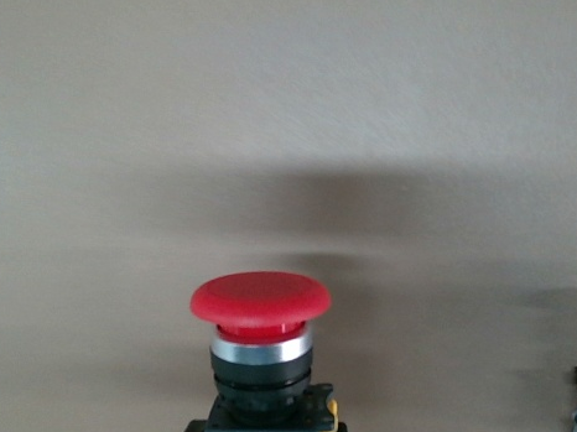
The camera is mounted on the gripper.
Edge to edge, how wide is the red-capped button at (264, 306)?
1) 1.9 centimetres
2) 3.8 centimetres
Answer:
2
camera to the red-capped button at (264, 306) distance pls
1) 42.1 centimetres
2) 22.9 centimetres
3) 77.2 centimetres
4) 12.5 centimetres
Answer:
4
